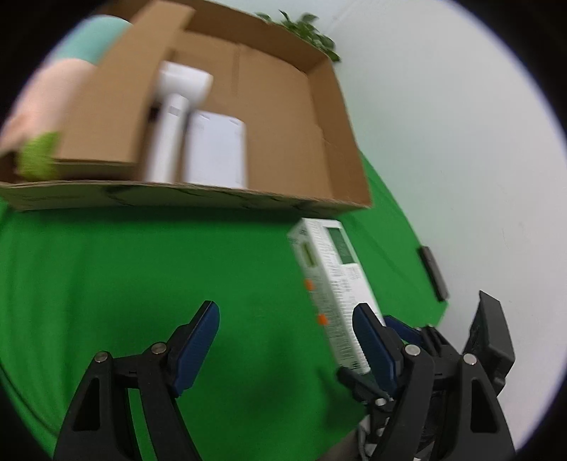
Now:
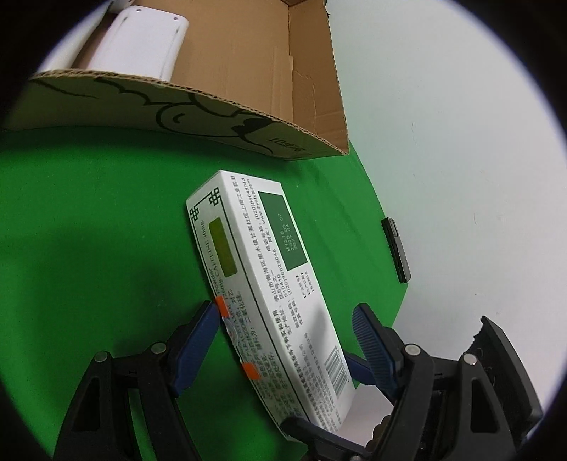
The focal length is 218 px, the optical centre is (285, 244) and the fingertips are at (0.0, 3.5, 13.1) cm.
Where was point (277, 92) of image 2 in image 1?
[315, 163]
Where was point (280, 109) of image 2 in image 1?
[320, 177]
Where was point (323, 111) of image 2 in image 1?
[350, 173]
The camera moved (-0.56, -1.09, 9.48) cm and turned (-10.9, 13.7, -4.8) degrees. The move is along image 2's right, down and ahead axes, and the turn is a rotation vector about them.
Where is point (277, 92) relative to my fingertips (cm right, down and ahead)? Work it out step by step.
In image 1: (315, 163)
Lens distortion: too large to triangulate
Estimated depth ≈ 21.2 cm
Right of the camera ≈ -0.9 cm
Down from the camera ≈ -17.9 cm
Offset = (right, down, depth) − fingertips = (-0.9, -17.9, 21.2) − (0.0, 3.5, 13.1) = (-0.9, -21.4, 8.1) cm
Between the fingers? no
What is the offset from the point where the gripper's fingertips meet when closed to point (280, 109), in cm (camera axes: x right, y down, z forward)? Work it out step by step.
In image 1: (320, 177)
Lens distortion: too large to triangulate
Estimated depth ≈ 21.8 cm
Right of the camera ≈ -0.6 cm
Down from the camera ≈ -15.7 cm
Offset = (right, down, depth) − fingertips = (-0.6, -15.7, 21.8) − (0.0, 3.5, 13.1) = (-0.6, -19.2, 8.7) cm
Between the fingers? no
